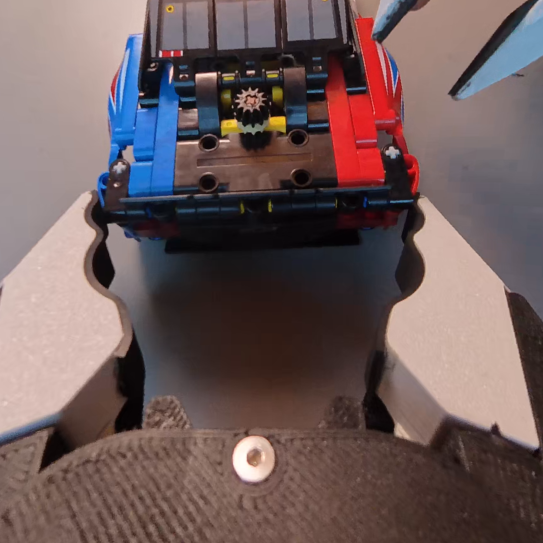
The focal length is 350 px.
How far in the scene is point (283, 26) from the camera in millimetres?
115

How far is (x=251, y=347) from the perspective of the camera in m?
0.152

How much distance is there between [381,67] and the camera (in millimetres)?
130

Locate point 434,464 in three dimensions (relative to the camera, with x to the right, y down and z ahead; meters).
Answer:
(0.023, 0.026, 0.056)

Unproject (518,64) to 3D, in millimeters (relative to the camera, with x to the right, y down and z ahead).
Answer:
(72, -61, 98)

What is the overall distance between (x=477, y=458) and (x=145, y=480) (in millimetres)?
50

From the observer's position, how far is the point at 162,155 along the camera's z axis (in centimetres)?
11.5

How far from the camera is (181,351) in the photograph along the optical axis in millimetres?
151

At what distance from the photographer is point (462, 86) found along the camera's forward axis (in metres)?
0.103

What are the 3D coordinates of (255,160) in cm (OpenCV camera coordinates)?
(-0.6, -3.9, 11.6)

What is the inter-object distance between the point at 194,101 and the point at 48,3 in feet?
0.584

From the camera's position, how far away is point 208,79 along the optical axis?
114 millimetres

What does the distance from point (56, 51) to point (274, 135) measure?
0.563 ft

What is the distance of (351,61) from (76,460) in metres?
0.139

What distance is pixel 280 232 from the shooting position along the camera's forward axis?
0.139 meters

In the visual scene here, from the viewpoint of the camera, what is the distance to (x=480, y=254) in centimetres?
16.0
